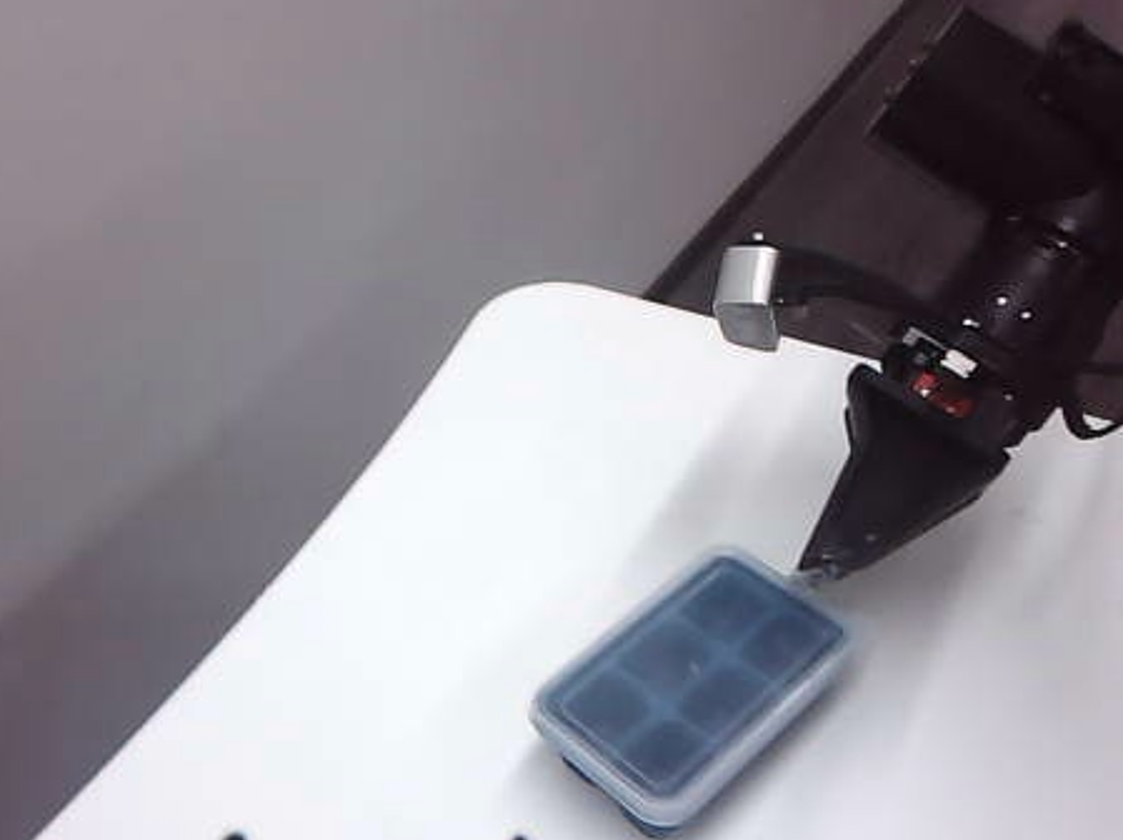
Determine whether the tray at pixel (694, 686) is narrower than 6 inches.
Yes
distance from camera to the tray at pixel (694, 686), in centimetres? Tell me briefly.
The camera is separated from the tray at pixel (694, 686) by 40.5 centimetres.
